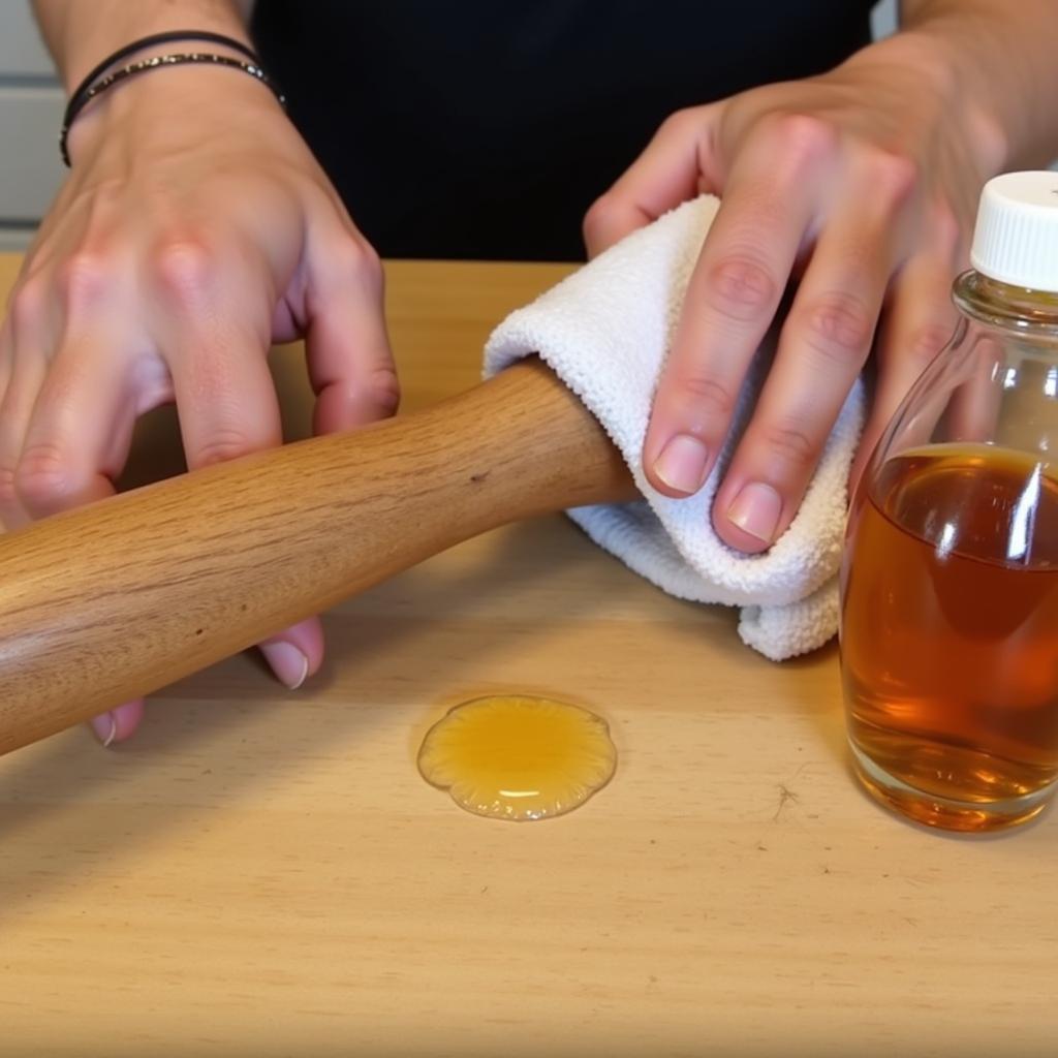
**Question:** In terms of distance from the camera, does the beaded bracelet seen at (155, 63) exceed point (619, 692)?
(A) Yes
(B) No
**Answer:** A

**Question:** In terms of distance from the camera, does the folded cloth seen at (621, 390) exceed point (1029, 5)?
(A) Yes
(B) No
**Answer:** B

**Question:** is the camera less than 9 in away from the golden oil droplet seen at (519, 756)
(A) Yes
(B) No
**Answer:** B

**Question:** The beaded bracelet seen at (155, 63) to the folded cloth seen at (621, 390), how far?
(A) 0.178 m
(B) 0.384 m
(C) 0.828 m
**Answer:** A

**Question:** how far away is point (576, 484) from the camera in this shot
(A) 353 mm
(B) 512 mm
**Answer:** B

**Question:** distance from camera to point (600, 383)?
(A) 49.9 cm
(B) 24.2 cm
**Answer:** A

